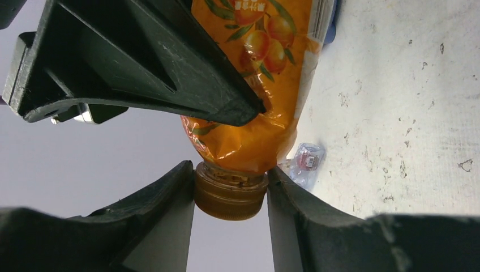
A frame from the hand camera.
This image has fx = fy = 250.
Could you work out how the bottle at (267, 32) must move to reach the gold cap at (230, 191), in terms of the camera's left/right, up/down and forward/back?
1.4 centimeters left; 6.4 centimeters down; 2.4 centimeters forward
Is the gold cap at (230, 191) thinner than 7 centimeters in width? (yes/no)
yes
